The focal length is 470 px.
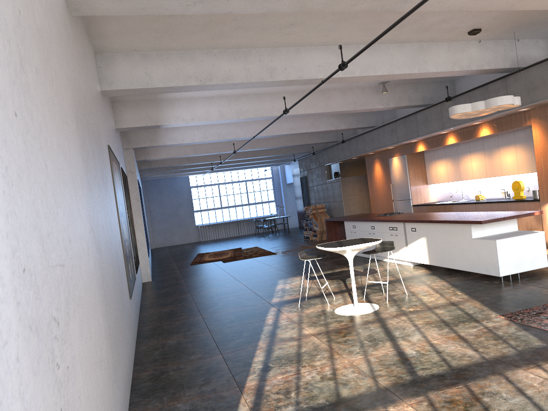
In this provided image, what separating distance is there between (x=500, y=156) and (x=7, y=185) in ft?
34.4

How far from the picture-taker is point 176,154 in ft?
50.0

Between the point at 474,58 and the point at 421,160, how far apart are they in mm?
5054

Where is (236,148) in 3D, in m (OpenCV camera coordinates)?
(-1.93, -2.25, 15.80)

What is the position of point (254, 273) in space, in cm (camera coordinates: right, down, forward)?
(-95, 137, 1135)

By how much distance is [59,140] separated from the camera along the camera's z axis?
2.58 m

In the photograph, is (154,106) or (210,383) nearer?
(210,383)

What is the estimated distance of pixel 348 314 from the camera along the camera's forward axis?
21.0 feet

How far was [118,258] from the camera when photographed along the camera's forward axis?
5.49m

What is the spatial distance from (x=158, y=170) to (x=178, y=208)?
19.2ft

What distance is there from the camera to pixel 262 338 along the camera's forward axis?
5.83 m

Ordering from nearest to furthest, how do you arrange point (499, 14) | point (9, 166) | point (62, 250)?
point (9, 166) → point (62, 250) → point (499, 14)

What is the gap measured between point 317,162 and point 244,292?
10087 mm

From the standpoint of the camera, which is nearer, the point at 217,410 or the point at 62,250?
the point at 62,250

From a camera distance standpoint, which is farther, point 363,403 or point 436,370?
point 436,370

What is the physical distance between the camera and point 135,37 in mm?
6083

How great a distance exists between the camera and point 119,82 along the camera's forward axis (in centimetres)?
656

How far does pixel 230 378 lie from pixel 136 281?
5103 mm

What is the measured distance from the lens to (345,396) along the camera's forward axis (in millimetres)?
3866

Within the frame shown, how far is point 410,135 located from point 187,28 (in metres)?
7.20

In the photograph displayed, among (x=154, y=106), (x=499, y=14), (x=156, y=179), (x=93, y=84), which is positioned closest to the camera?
(x=93, y=84)

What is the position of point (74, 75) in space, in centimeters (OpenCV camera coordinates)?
(-171, -109, 367)

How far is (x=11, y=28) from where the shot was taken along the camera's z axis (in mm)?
1840
